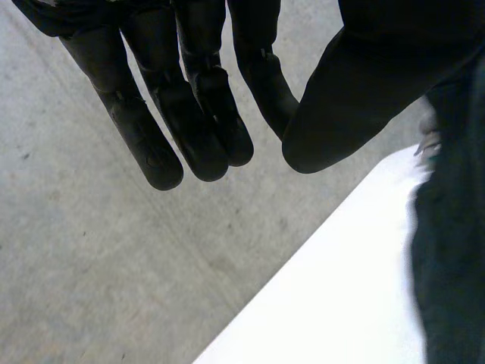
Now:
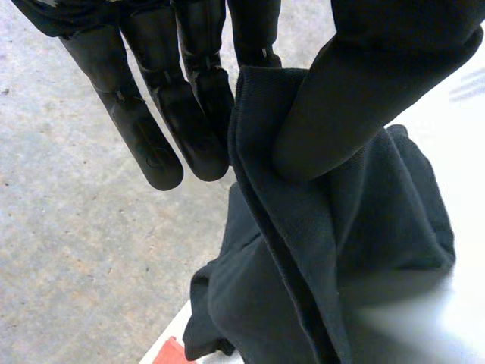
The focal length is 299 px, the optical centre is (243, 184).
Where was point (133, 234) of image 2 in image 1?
[117, 315]
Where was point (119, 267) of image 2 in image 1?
[94, 350]
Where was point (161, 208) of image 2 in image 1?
[151, 289]
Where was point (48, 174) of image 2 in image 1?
[44, 241]
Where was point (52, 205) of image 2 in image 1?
[40, 274]
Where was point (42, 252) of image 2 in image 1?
[15, 325]
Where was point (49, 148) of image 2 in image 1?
[53, 215]
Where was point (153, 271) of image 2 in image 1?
[129, 358]
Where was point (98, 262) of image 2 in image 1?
[73, 342]
